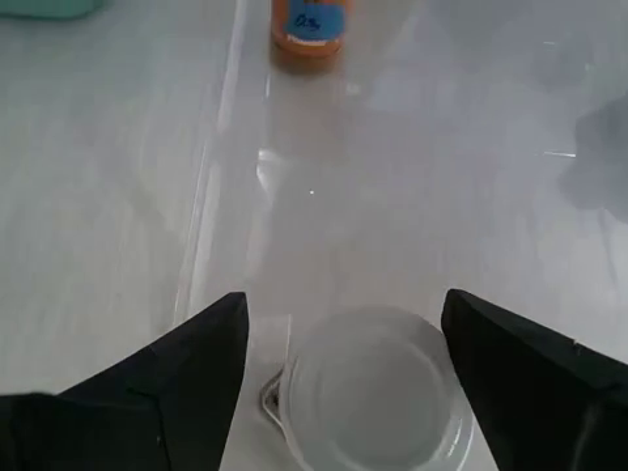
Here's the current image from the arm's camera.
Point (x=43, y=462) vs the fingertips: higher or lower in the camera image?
lower
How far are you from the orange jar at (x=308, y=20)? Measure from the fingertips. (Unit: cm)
18 cm
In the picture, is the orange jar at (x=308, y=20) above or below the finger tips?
above
